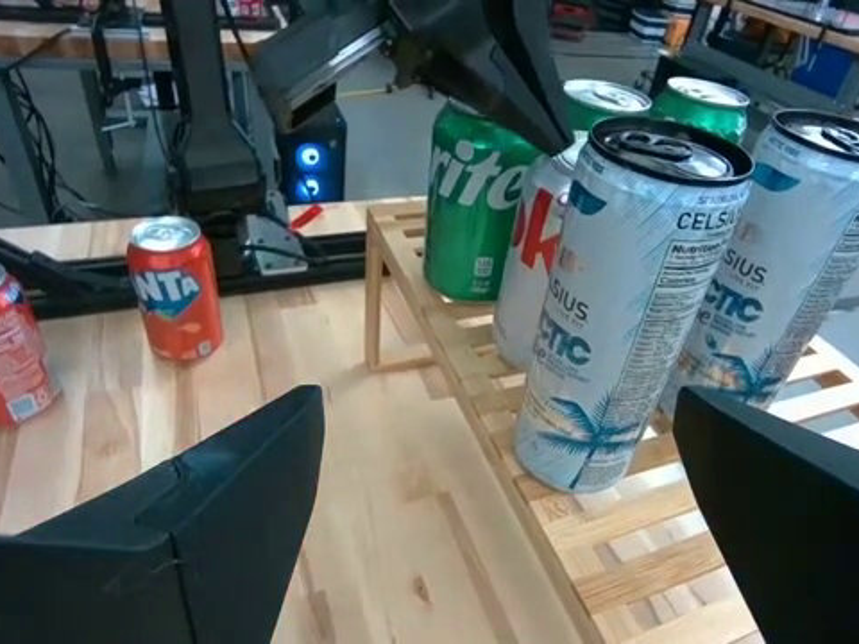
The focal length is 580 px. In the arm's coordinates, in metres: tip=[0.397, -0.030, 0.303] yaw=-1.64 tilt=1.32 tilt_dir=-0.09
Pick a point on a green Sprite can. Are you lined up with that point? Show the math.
Green Sprite can: pixel (476, 222)
Spot straight below the gripper: below the picture
Gap right in the picture ≈ 0.004 m
Gap up in the picture ≈ 0.221 m
Picture right, in the arm's axes = (cos(yaw), sin(yaw)) = (cos(-1.64), sin(-1.64)) = (-0.069, -0.998)
Picture up, in the arm's axes = (-sin(yaw), cos(yaw)) = (0.998, -0.069)
Move = gap right × picture right + gap up × picture up = 0.004 × (-0.069, -0.998) + 0.221 × (0.998, -0.069) = (0.220, -0.019) m
Target = tip + move = (0.397, -0.030) + (0.220, -0.019) = (0.617, -0.049) m
Distance to move = √(0.220² + (-0.019)²) = 0.221 m
Lined up (within 0.02 m)? 0.221 ≥ 0.02, so no
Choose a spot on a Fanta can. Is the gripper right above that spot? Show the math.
Fanta can: pixel (179, 288)
Spot straight below the gripper: below the picture
Gap right in the picture ≈ -0.228 m
Gap up in the picture ≈ 0.327 m
Picture right, in the arm's axes = (cos(yaw), sin(yaw)) = (cos(-1.64), sin(-1.64)) = (-0.069, -0.998)
Picture up, in the arm's axes = (-sin(yaw), cos(yaw)) = (0.998, -0.069)
Move = gap right × picture right + gap up × picture up = -0.228 × (-0.069, -0.998) + 0.327 × (0.998, -0.069) = (0.342, 0.205) m
Target = tip + move = (0.397, -0.030) + (0.342, 0.205) = (0.739, 0.175) m
Distance to move = √(0.342² + 0.205²) = 0.399 m
Lined up (within 0.02 m)? 0.399 ≥ 0.02, so no
